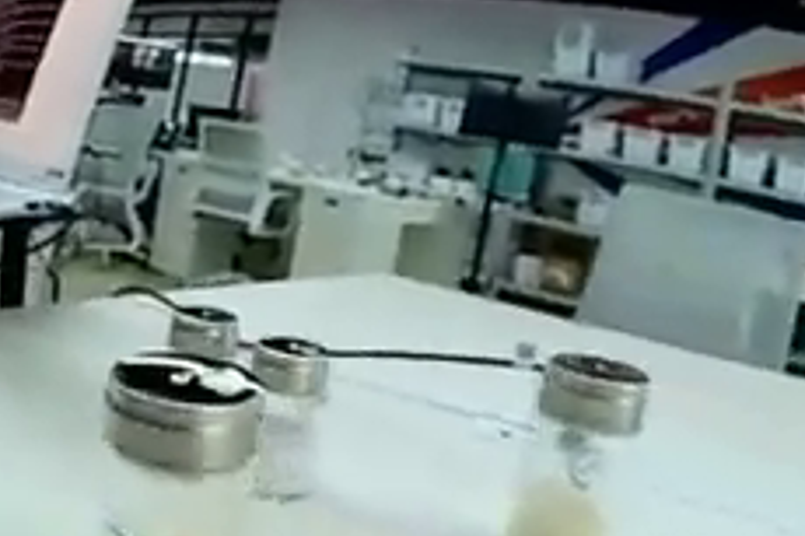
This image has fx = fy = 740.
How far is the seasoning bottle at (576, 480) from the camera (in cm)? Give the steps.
Physical size ≈ 4.7 cm
Opposite edges: (523, 467), (615, 490)
Apparent size = sqrt((615 - 523)^2 + (490 - 467)^2) = 95 px
Depth = focal length * physical size / apparent size = 740 * 4.7 / 95 = 36.6 cm
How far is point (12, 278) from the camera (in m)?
0.74
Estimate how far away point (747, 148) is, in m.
4.80
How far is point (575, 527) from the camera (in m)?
0.35
